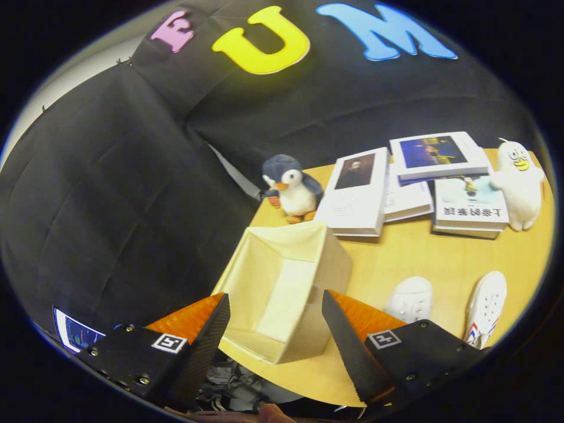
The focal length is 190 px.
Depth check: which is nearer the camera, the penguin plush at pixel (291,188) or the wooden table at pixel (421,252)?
the wooden table

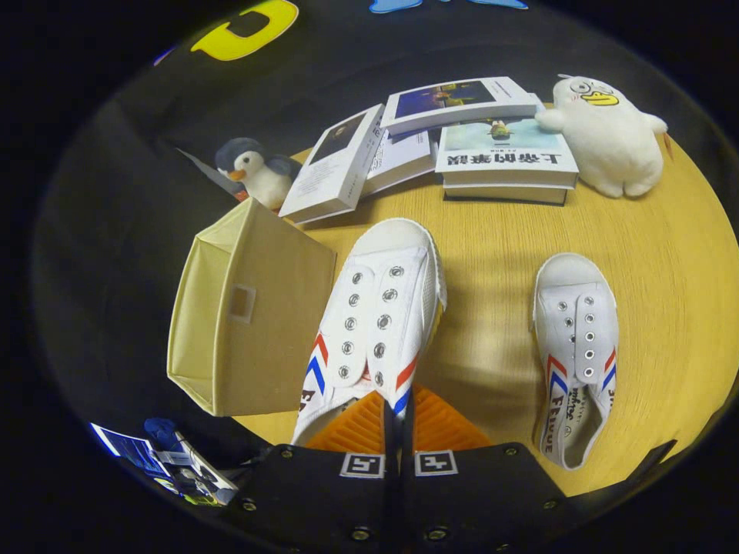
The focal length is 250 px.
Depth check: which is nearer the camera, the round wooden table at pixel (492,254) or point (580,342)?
point (580,342)

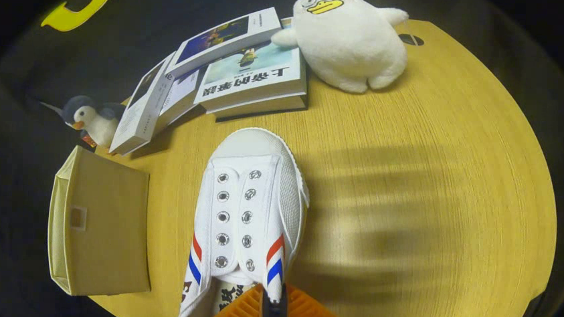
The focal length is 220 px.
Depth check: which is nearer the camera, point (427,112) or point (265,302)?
point (265,302)

